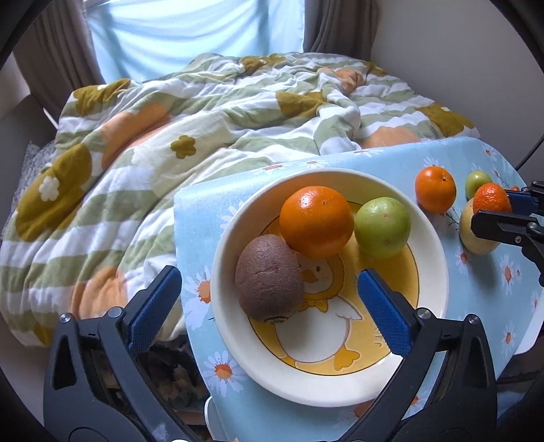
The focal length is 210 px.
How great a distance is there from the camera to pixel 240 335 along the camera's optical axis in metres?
0.124

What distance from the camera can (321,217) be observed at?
14.2 cm

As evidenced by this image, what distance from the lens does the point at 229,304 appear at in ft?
0.444

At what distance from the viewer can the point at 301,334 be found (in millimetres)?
140

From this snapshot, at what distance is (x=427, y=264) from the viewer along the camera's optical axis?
150 millimetres

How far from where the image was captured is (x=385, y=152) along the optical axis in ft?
0.851

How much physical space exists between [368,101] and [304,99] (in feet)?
1.027

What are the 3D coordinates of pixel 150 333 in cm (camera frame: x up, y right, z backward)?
(-5.4, -5.2, -6.7)

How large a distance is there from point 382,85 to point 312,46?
2.118 ft

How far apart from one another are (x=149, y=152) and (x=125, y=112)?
0.193 meters

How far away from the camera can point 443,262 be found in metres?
0.135

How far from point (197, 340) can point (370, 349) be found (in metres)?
0.143

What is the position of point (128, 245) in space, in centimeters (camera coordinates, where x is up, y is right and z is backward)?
(-8.6, -32.5, -39.3)

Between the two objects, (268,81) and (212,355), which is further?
(268,81)

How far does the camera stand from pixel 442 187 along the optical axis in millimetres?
172

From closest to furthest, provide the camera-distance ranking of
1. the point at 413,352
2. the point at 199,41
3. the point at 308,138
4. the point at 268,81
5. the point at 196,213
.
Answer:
1. the point at 413,352
2. the point at 196,213
3. the point at 308,138
4. the point at 268,81
5. the point at 199,41

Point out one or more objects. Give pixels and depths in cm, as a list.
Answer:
- orange (316, 221): 14.1 cm
- bowl (235, 343): 11.4 cm
- kiwi (269, 279): 13.0 cm
- daisy-print blue cloth (425, 160): 25.1 cm
- green apple (383, 228): 14.1 cm
